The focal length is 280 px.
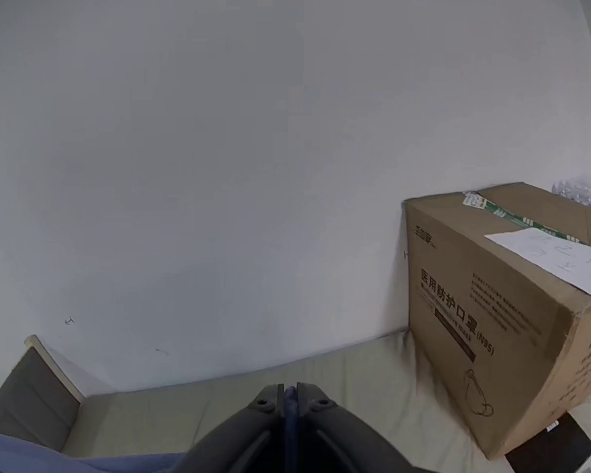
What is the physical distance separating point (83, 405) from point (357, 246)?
1334 millimetres

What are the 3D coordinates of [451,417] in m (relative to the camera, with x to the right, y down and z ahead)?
(0.442, 0.486, 0.579)

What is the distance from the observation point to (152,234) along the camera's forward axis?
2.434 ft

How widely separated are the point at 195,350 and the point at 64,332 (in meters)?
0.56

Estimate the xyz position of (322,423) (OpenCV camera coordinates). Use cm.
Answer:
(0.9, 5.6, 7.0)

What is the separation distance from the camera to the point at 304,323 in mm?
908

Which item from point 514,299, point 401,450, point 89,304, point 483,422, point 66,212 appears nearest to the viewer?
point 514,299

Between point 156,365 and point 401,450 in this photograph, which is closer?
point 401,450

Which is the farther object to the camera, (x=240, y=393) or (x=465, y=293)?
(x=240, y=393)

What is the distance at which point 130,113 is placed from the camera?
62.4cm

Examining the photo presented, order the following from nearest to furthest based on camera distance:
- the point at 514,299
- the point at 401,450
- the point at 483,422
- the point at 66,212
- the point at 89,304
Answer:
the point at 514,299 → the point at 483,422 → the point at 401,450 → the point at 66,212 → the point at 89,304

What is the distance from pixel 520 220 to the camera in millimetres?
539

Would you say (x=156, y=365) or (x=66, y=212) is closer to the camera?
(x=66, y=212)

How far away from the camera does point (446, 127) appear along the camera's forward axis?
732 millimetres

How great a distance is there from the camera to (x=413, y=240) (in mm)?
804

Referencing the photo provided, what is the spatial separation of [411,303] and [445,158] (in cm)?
50.3

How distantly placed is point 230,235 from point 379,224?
44.2cm

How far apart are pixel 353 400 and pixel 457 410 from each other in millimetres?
316

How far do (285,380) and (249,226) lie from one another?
0.53 metres

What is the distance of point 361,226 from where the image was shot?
819mm

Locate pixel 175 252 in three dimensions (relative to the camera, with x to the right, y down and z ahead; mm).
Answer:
(-353, 41, 770)

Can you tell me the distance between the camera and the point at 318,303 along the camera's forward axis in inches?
34.96

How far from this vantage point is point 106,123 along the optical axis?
2.027ft
